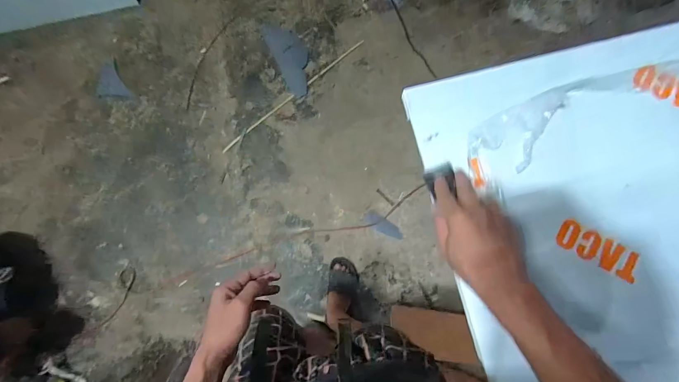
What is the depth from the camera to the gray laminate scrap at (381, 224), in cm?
132.0
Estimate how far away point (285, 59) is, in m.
1.413
